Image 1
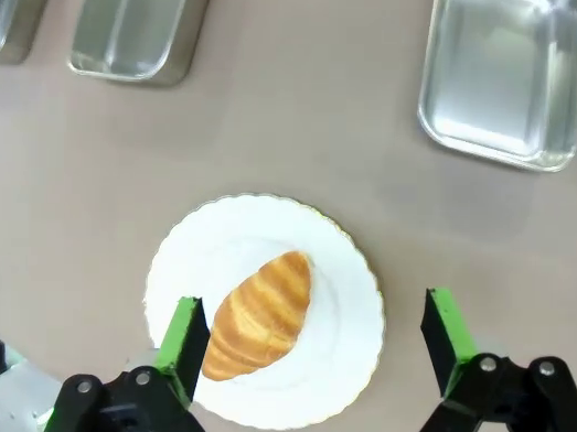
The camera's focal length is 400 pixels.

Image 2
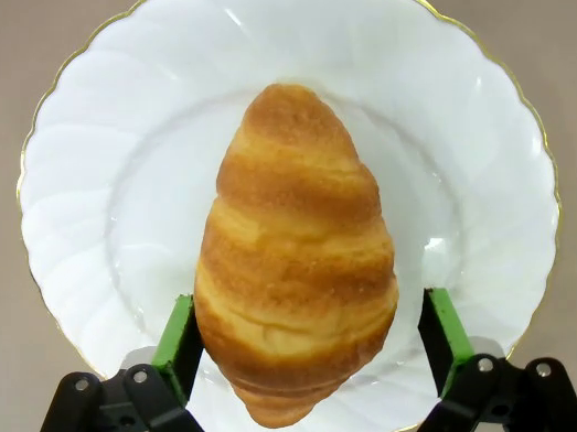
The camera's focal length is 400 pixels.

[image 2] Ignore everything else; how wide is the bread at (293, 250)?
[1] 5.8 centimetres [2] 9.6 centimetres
1

